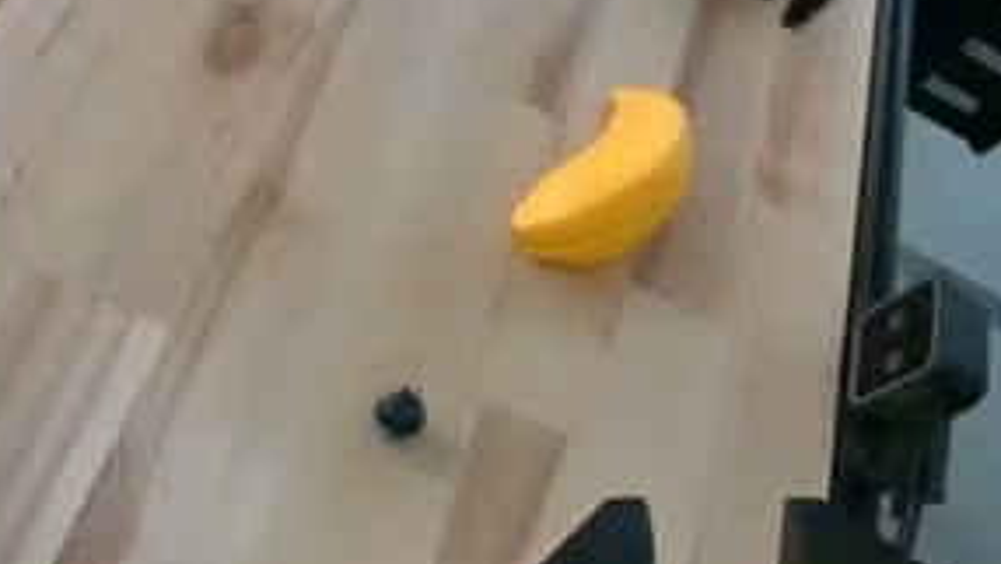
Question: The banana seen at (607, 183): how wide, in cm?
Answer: about 4.1 cm

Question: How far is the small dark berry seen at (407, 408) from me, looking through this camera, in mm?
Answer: about 342 mm

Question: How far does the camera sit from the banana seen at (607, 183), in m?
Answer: about 0.393 m

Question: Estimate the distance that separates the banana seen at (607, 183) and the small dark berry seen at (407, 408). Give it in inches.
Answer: about 4.3 in

